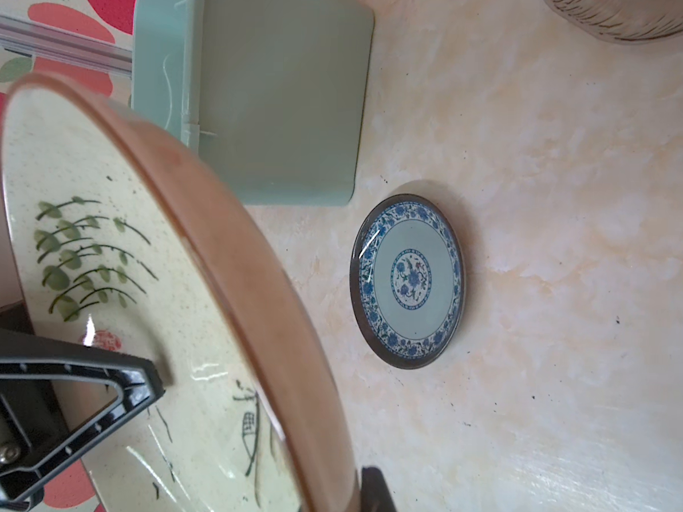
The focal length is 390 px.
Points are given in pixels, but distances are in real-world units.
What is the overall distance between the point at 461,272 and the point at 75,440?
257mm

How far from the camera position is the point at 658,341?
0.21 meters

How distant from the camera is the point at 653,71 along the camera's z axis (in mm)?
216

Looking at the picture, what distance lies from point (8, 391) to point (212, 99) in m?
0.24

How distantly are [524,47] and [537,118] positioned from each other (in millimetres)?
51

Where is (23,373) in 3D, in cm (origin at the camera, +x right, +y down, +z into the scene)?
(-11.9, 4.1, 14.3)

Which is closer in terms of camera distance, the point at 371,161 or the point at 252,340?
the point at 252,340

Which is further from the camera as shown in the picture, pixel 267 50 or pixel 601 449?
pixel 267 50

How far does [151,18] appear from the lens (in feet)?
1.85

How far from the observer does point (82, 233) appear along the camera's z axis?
0.15m

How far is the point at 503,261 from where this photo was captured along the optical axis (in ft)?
0.95

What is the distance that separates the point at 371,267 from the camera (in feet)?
1.34

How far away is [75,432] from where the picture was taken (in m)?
0.15

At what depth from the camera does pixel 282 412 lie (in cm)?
5.9

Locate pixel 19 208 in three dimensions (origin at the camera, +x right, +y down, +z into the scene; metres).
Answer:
(-0.122, -0.017, 0.146)

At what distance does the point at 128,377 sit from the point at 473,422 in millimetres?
262

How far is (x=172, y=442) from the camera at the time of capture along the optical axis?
0.17m

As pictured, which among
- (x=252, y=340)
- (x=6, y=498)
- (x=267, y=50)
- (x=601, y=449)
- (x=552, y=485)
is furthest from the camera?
(x=267, y=50)

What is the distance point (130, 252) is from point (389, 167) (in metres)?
0.29

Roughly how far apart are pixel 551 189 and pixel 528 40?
4.06 inches

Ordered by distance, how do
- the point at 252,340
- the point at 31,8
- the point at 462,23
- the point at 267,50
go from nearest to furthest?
the point at 252,340, the point at 462,23, the point at 267,50, the point at 31,8

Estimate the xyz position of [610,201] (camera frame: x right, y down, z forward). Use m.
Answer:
(0.162, -0.030, 0.231)

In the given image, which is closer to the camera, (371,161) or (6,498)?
(6,498)
